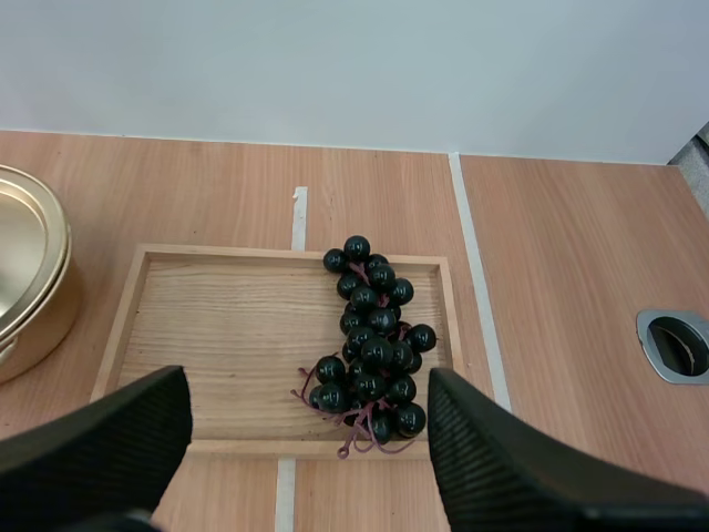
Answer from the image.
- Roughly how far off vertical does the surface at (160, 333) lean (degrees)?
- 90 deg
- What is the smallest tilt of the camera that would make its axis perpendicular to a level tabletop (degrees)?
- 32 deg
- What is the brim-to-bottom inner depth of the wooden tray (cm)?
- 1.6 cm
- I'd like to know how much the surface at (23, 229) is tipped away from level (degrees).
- 9 deg
